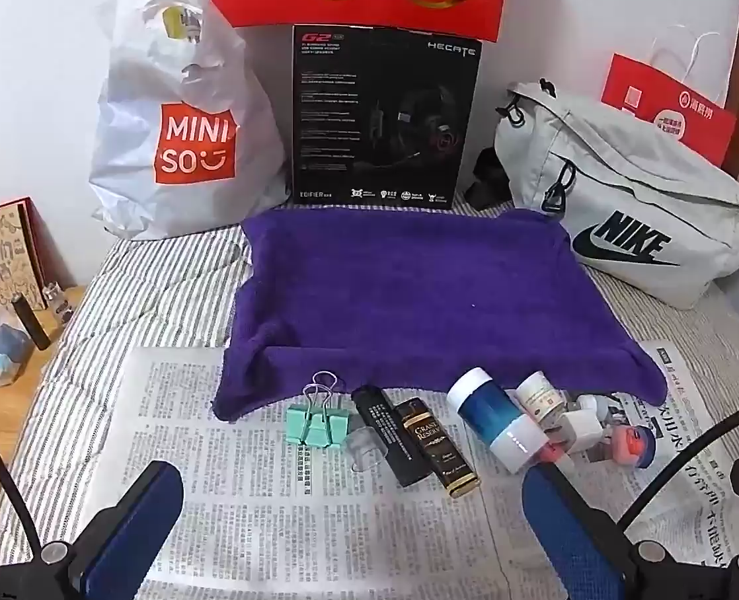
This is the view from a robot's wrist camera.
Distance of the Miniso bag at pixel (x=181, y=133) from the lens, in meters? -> The depth is 0.354 m.
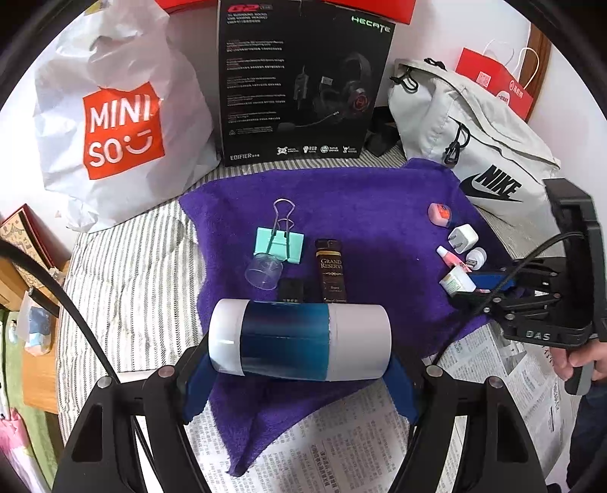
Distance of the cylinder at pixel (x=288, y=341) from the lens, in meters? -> The depth is 0.084 m.
